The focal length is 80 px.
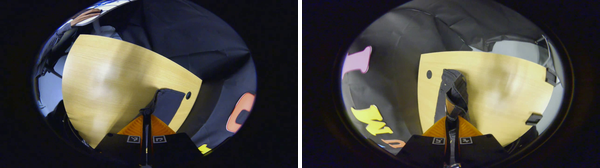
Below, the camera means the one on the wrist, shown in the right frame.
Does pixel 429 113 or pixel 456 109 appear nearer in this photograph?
pixel 456 109

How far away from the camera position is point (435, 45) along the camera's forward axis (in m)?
0.536

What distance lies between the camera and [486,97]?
0.843 ft

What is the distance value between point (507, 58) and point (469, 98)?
0.231 m

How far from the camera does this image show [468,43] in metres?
0.851

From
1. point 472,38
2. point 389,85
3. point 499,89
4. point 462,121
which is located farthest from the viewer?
point 472,38

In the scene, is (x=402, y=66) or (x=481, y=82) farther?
(x=402, y=66)

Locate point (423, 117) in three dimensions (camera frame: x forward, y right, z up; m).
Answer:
(0.559, -0.238, -0.311)

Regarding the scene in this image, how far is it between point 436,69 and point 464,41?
741 mm

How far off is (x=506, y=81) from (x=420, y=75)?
0.506 meters

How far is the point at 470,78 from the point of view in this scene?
0.287 meters

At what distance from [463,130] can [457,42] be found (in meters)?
0.935

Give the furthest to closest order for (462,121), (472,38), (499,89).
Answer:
(472,38), (499,89), (462,121)

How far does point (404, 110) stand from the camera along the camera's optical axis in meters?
0.447

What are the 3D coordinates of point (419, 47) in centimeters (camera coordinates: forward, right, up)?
(43.8, -23.6, 31.5)

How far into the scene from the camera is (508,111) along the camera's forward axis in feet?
0.668

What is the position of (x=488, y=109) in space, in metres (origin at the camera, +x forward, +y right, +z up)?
(0.255, 0.147, -0.108)

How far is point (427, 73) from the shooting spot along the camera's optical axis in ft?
1.465

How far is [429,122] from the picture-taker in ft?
1.717

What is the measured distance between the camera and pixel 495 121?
236mm

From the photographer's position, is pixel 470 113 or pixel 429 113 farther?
pixel 429 113

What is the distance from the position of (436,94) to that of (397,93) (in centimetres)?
26.2

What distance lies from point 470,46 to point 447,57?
0.826 metres
